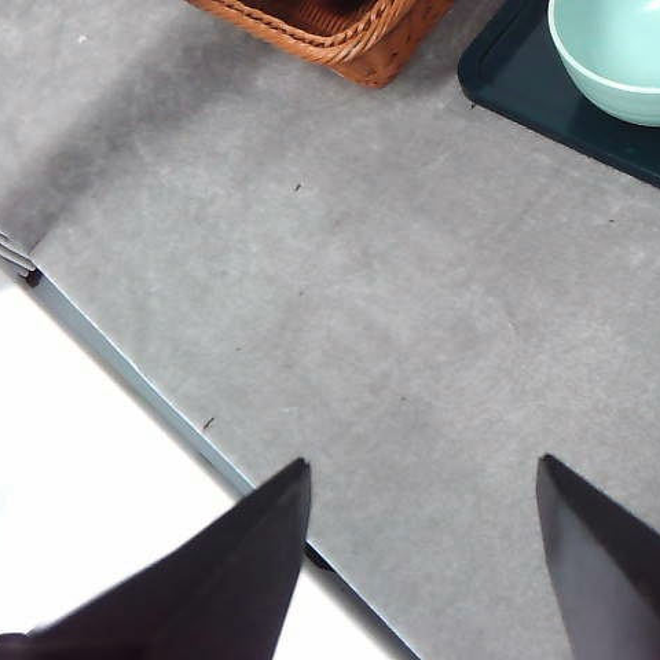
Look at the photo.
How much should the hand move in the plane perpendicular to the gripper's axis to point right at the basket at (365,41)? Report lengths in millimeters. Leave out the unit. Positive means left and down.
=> [31, -95]
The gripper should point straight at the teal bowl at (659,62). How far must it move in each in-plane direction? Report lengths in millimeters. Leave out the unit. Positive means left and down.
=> [-133, -85]
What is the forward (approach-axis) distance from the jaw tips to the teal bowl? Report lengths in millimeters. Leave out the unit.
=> 273
